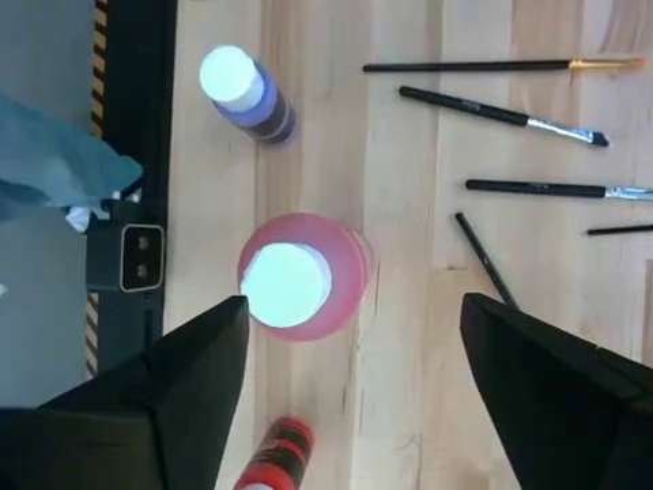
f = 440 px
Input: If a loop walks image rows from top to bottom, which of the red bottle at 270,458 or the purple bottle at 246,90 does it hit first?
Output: The purple bottle.
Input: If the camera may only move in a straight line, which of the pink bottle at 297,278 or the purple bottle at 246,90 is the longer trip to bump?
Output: The purple bottle.
